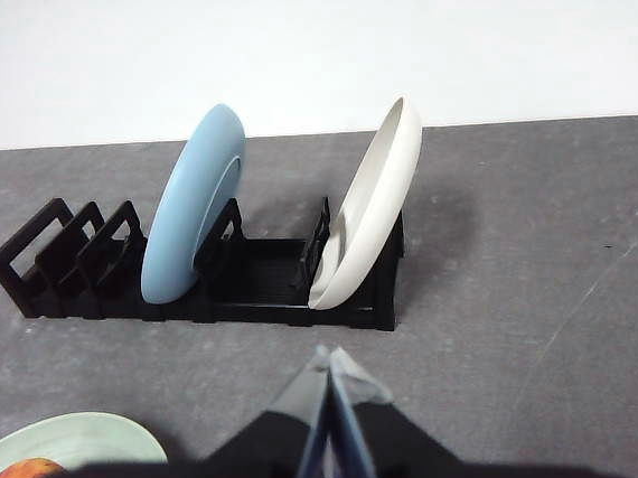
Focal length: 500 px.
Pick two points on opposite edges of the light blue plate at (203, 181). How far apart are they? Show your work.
Physical size: about 18.3 cm
Edges: (149, 302), (234, 113)
Size in pixels = sqrt((234 - 149)^2 + (302 - 113)^2) = 207 px
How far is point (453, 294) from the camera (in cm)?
48.2
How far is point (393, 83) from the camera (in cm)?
74.2
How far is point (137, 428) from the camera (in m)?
0.387
